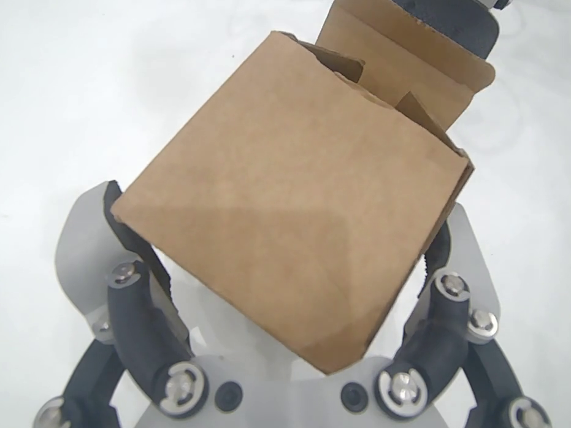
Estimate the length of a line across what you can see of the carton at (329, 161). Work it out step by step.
True span ≈ 8.6 cm
Opposite edges: (224, 82), (432, 239)
Span in the image = √((432 − 224)² + (239 − 82)²) = 261 px
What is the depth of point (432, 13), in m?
0.129
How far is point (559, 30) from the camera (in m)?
0.262
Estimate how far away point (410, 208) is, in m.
0.095
